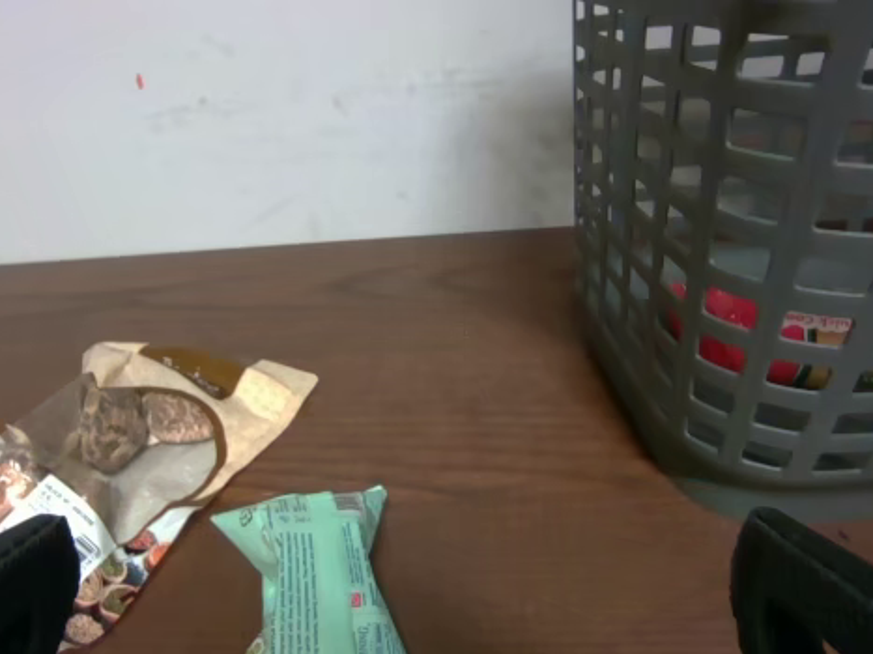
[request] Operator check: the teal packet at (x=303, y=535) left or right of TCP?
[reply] left
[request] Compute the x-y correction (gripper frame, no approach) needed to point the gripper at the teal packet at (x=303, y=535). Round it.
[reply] 2 centimeters to the left, 11 centimeters down
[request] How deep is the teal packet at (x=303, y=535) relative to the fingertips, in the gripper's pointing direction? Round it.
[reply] around 12 centimeters
